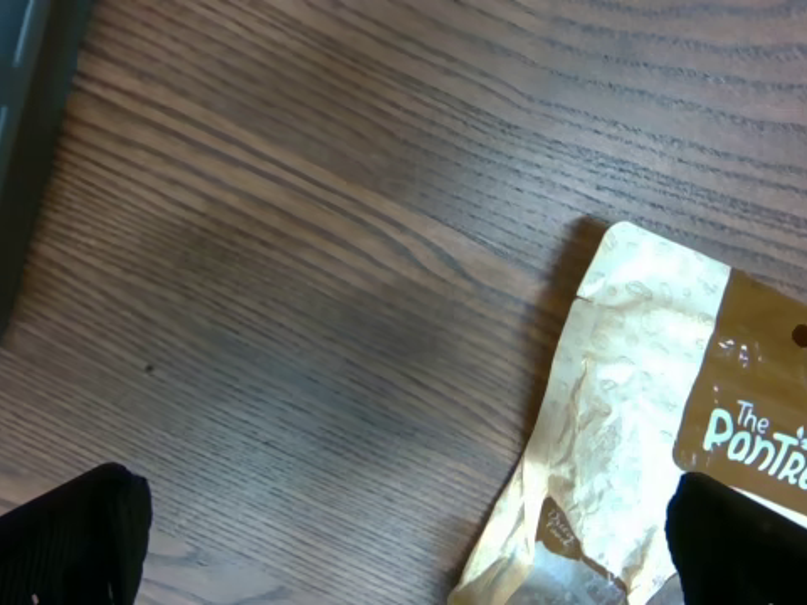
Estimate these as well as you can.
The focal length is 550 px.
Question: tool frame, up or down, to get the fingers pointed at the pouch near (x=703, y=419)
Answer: down

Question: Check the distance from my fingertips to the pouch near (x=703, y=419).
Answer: about 12.3 cm

